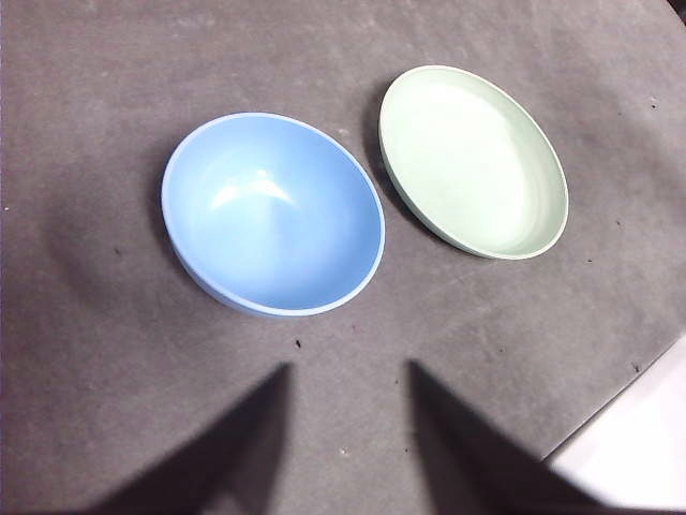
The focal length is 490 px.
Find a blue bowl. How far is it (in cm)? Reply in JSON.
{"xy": [272, 214], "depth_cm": 34.2}
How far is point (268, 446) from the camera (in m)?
0.10
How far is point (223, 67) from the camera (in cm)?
38.6
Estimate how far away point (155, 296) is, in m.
0.29
